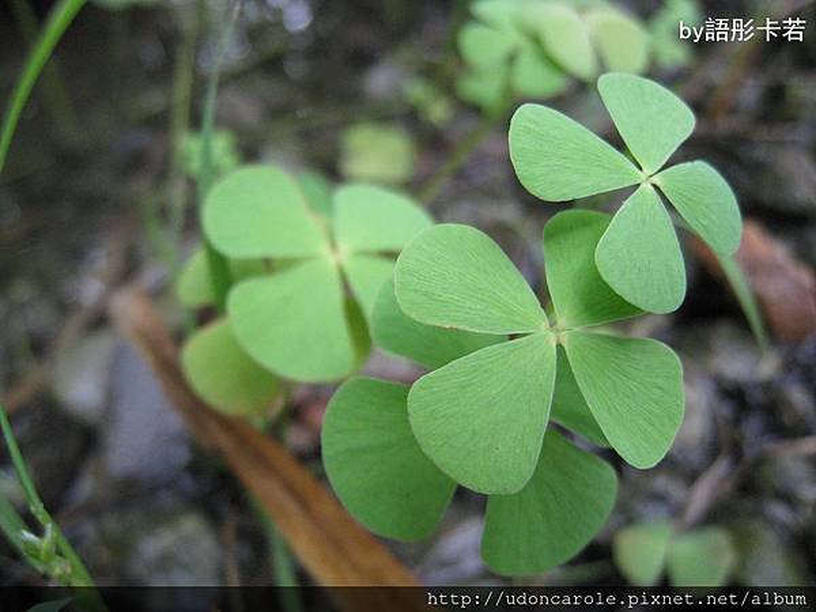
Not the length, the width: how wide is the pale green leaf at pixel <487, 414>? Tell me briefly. Probably around 1.4 centimetres.
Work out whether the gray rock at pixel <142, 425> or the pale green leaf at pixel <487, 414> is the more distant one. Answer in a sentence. That would be the gray rock.
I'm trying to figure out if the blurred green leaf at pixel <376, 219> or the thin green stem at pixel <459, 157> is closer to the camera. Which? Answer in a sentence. The blurred green leaf is closest.
